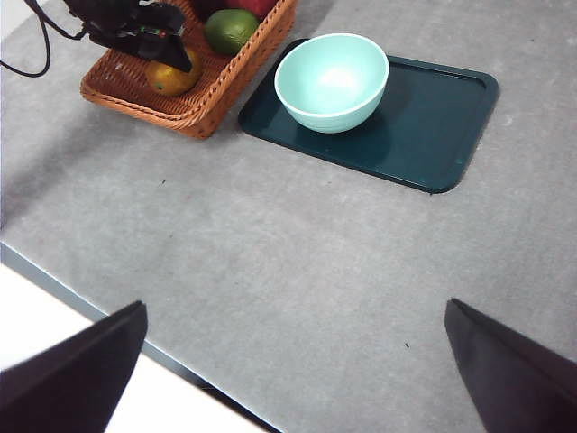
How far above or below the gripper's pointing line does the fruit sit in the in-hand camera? 4.6 centimetres up
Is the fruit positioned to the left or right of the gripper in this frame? Left
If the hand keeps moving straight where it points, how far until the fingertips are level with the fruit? 41.4 centimetres
